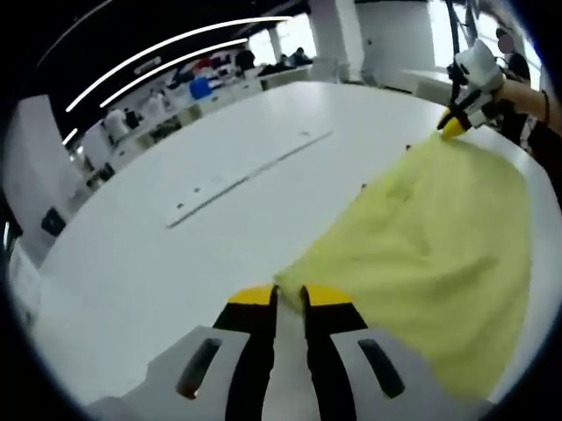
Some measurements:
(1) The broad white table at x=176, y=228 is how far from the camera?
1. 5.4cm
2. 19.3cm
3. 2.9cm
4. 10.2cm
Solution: 2.
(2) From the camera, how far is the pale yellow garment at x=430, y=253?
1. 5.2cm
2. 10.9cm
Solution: 2.
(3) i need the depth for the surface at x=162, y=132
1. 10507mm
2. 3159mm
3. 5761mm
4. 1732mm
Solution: 2.
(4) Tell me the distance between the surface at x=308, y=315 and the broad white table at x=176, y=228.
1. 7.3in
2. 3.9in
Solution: 1.
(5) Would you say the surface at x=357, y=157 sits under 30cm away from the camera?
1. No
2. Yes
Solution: 2.
